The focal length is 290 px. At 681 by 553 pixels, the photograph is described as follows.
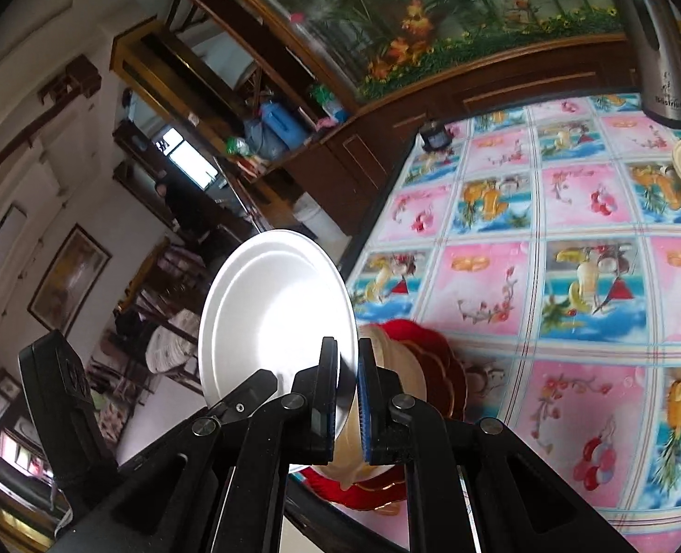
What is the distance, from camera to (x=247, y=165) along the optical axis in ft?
6.29

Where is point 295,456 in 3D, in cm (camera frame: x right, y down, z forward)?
(-1.3, 4.9, 6.7)

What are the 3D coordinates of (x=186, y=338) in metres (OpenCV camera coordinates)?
(-0.678, 0.271, 1.110)

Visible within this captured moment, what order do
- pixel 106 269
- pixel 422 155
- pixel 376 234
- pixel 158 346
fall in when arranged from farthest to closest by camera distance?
pixel 106 269 > pixel 158 346 > pixel 422 155 > pixel 376 234

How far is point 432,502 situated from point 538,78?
1376 mm

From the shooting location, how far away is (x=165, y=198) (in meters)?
3.06

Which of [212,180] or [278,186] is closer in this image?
[278,186]

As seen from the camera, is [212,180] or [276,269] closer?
[276,269]

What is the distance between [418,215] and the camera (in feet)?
1.54

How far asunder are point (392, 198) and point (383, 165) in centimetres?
114.4

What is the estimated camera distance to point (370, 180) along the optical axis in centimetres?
161.6

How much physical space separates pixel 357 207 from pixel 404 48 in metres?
1.03

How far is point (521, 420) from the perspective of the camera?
0.19 meters

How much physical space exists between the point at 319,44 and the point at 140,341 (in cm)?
434.7

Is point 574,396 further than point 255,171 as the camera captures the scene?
No

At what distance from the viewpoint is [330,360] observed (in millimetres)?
104

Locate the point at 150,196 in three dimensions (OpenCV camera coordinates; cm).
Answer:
(-327.6, -138.4, 401.9)

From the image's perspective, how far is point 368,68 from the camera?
3.849 feet

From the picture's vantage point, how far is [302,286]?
17.4cm

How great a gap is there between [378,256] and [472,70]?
106.8 cm

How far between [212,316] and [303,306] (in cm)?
7.1

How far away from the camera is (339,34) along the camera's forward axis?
1.04 m

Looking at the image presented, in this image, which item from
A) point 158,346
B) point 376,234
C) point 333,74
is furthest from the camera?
point 158,346
